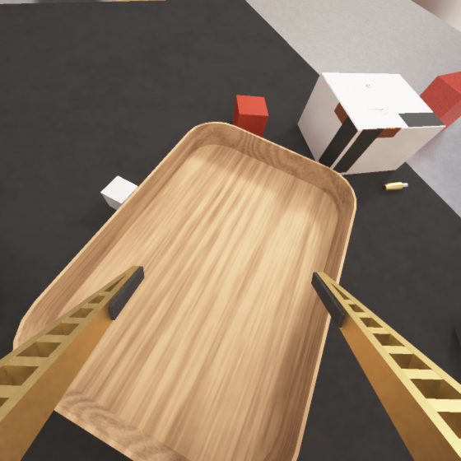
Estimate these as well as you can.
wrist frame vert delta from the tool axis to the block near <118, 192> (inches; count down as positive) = -1.4
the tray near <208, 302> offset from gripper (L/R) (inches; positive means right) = -0.7
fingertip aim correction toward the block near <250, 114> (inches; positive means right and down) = 0.9, -4.4
